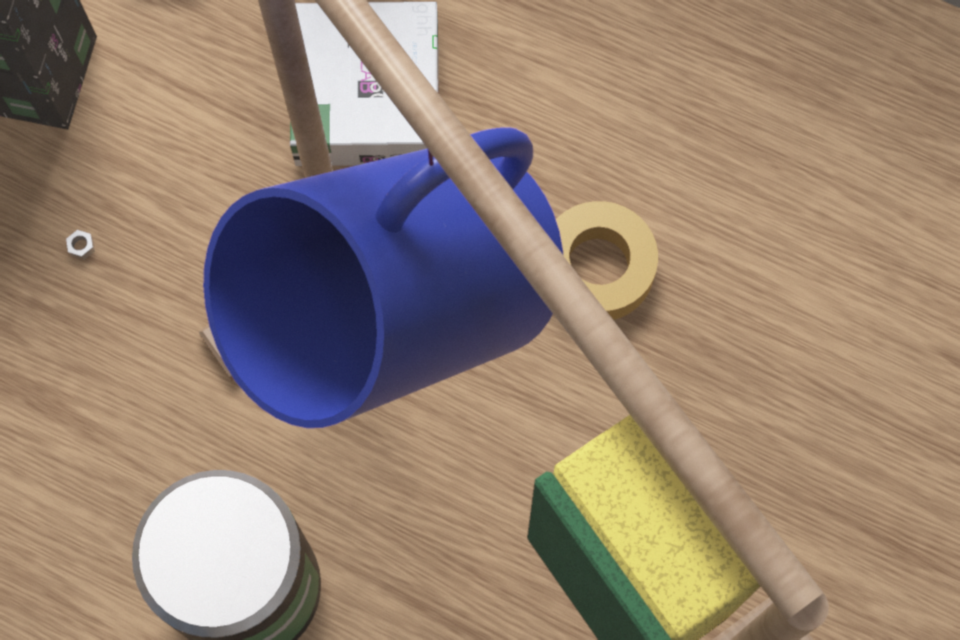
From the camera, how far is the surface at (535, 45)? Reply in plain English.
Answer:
Its depth is about 94.1cm.
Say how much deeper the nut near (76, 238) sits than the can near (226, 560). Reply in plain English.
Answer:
Around 15.8cm, I think.
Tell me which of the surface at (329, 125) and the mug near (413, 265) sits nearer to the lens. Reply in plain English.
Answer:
Going with the mug near (413, 265).
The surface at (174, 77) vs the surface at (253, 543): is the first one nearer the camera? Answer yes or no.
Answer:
No
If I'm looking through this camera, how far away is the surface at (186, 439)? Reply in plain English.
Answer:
Roughly 87.5cm from the viewpoint.
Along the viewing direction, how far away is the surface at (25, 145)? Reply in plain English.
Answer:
It's roughly 92.4cm from the lens.
